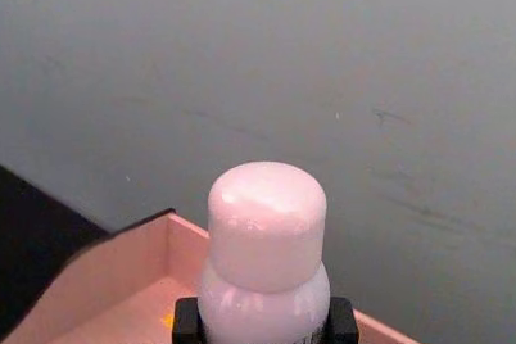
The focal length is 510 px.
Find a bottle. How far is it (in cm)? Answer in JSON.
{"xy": [263, 295], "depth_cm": 14.0}
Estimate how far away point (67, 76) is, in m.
0.570
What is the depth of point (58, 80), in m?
0.584
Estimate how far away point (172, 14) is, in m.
0.437
